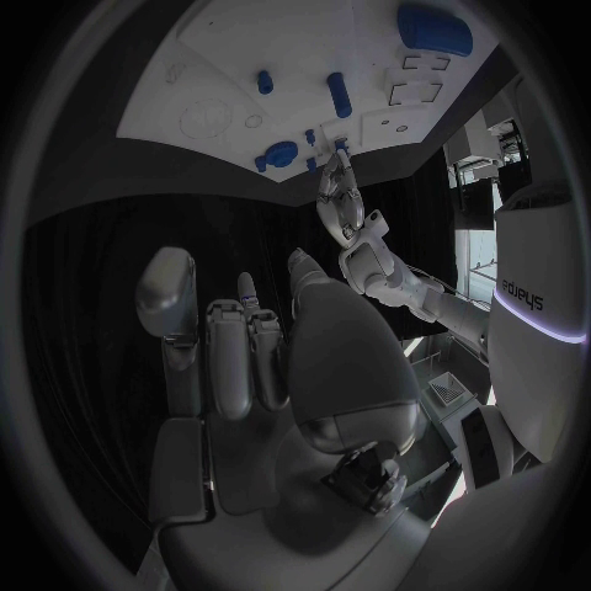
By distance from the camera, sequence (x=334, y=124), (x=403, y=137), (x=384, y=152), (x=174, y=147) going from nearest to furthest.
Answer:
(x=174, y=147) < (x=334, y=124) < (x=403, y=137) < (x=384, y=152)

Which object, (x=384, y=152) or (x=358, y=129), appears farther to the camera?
(x=384, y=152)

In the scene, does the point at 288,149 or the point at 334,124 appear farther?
the point at 288,149

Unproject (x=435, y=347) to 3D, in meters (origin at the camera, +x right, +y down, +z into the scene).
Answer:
(2.463, 0.731, 2.153)

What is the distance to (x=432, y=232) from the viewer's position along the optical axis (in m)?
1.11

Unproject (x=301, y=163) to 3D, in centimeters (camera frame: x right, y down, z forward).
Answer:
(2.1, -24.7, 34.0)

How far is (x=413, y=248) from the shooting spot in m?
1.24

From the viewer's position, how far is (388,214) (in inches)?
49.08

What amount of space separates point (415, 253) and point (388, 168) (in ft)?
3.63

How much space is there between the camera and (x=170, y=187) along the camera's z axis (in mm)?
240

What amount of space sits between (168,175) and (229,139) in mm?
120

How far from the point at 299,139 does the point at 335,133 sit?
0.06 meters

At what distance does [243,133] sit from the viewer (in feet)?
0.60

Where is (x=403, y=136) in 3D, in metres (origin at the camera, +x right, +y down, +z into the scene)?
(0.229, -0.262, 0.233)

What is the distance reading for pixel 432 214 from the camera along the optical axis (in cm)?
108.3

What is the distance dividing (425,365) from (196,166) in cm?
322.9

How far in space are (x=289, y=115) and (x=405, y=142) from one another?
299 mm

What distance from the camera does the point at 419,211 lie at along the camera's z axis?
1138mm

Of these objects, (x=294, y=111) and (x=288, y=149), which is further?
(x=288, y=149)

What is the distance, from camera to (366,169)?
0.46 m

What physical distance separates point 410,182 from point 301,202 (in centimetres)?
111.8

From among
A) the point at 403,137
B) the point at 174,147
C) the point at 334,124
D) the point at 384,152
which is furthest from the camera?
the point at 384,152

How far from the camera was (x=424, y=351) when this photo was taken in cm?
211.3
